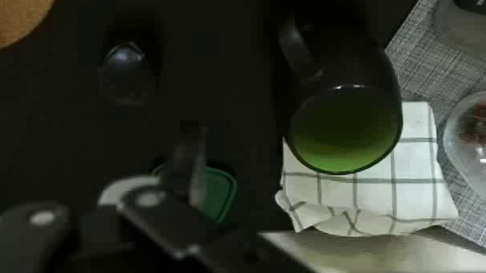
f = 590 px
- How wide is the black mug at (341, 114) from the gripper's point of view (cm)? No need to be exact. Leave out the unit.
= 9
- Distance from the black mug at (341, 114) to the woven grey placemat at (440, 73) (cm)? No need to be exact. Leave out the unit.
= 17
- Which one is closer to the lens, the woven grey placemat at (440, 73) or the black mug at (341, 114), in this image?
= black mug
